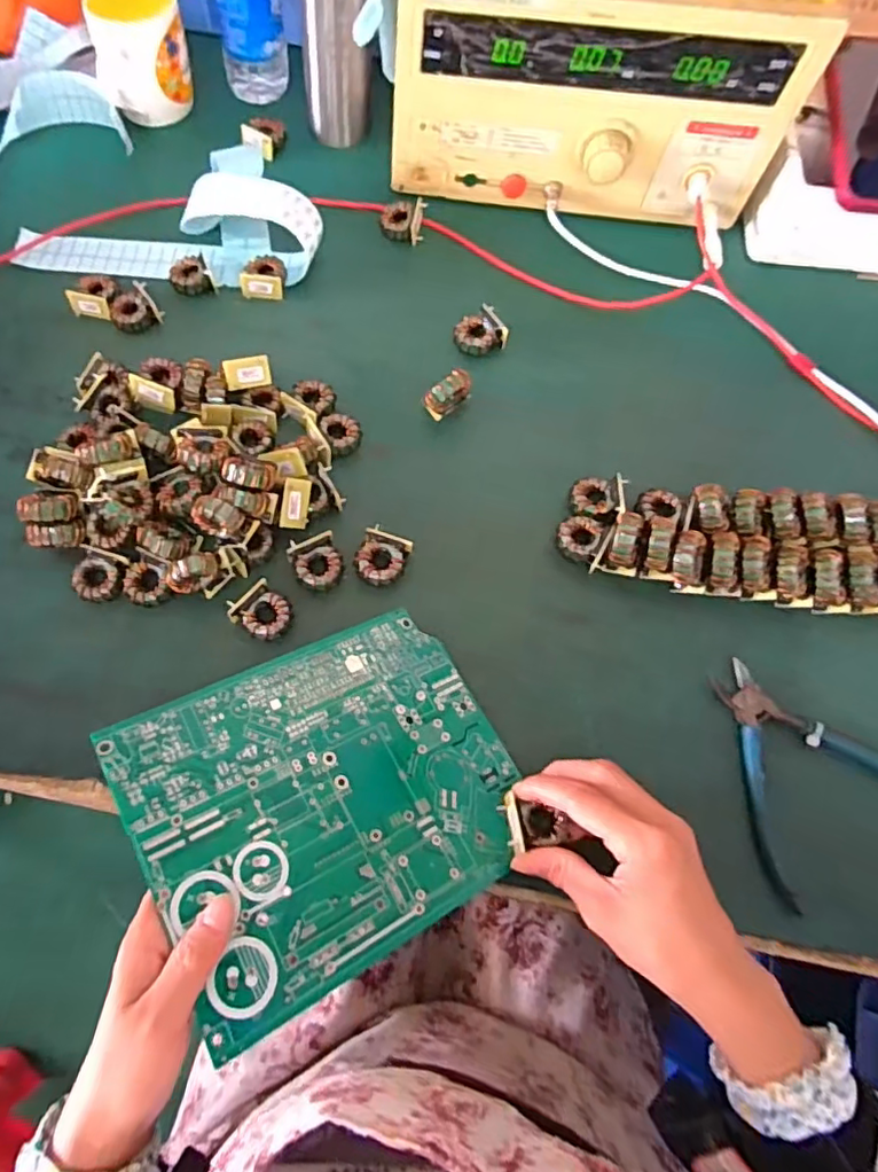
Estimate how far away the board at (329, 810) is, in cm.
38.1
